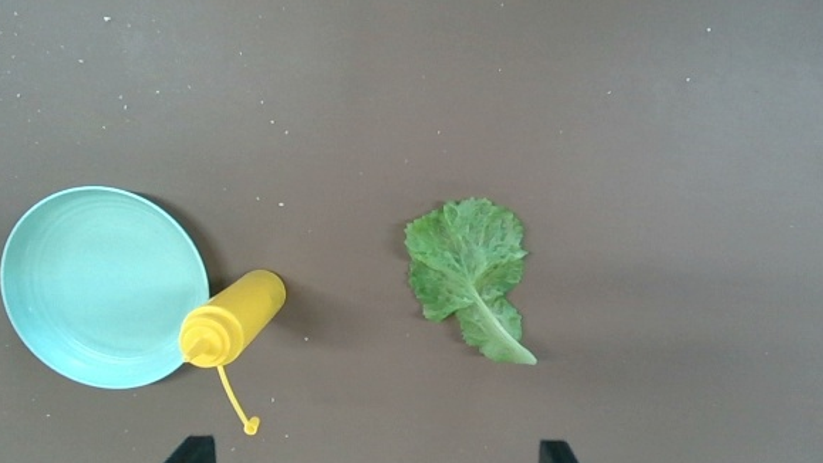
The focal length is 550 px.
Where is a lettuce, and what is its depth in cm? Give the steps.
Pixel: (466, 253)
Edges: (461, 201), (475, 345)
Size in the image = sqrt((475 - 461)^2 + (345 - 201)^2) = 145 px
Physical size: about 13.9 cm
Depth = focal length * physical size / size in the image = 550 * 13.9 / 145 = 52.7 cm
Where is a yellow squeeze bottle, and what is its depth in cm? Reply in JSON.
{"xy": [218, 331], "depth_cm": 39.1}
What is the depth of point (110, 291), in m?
0.539
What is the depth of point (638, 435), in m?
0.565
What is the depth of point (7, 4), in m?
0.492
